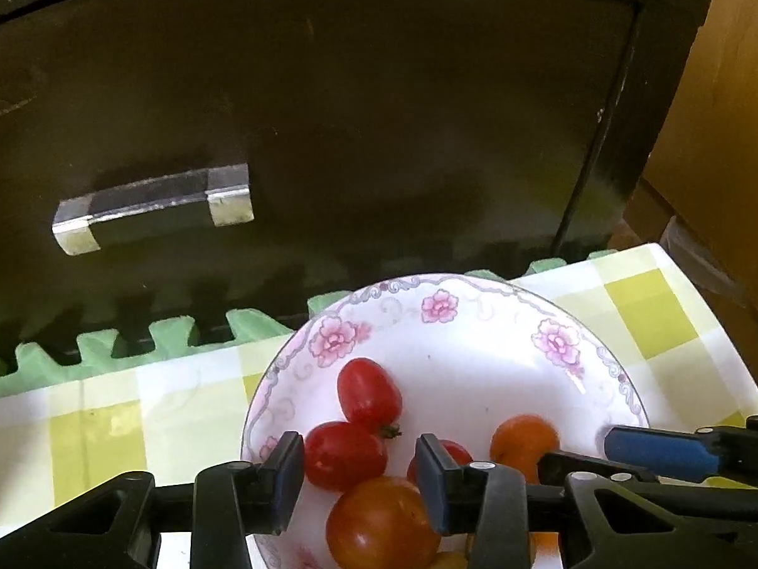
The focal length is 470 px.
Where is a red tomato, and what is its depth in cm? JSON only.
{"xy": [369, 395], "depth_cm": 20.2}
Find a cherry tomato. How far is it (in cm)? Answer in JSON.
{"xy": [379, 531], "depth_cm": 15.6}
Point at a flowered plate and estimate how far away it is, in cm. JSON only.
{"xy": [474, 352], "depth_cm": 23.8}
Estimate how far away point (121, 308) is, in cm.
23.9
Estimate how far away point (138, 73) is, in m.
0.145
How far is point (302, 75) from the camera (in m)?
0.166
